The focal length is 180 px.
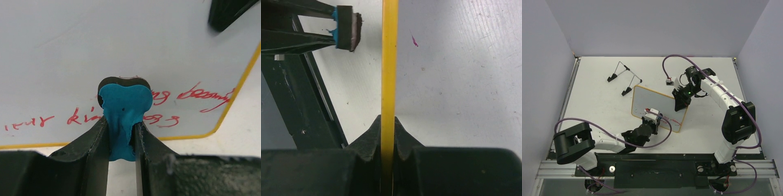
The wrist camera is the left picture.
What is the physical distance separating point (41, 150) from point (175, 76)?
0.597 feet

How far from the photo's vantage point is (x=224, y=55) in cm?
15.7

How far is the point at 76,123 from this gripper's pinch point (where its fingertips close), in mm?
72

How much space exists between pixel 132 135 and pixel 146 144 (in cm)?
1.4

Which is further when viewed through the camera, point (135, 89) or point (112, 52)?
point (112, 52)

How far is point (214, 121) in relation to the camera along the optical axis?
216mm

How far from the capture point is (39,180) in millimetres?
32

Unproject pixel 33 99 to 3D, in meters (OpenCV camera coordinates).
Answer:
(-0.095, 0.002, 0.170)

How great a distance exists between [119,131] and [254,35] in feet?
0.447

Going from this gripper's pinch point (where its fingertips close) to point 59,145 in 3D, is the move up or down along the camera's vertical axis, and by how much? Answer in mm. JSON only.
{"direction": "down", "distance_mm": 41}

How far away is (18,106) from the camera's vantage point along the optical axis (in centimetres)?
17.4

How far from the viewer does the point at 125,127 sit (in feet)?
0.423

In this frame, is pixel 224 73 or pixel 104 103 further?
pixel 224 73

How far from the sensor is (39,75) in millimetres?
154

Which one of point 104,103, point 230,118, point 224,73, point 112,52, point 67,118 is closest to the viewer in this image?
point 104,103

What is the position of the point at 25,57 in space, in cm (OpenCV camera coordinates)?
(-8.6, -3.3, 14.3)

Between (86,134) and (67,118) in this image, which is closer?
(86,134)

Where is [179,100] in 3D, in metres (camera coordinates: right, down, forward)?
(0.052, 0.003, 0.188)

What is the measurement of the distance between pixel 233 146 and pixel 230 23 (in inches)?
6.83

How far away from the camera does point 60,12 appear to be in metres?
0.124

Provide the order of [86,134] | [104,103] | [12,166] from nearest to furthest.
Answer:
[12,166], [86,134], [104,103]

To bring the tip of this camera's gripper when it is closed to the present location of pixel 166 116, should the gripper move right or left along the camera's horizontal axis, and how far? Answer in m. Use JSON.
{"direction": "right", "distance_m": 0.047}

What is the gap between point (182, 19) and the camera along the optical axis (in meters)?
0.134

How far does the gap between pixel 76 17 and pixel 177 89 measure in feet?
0.367

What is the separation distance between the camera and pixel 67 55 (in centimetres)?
14.5

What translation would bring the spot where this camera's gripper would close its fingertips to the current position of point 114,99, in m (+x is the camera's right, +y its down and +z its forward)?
(-0.004, -0.018, -0.031)

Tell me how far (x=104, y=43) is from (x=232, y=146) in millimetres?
216
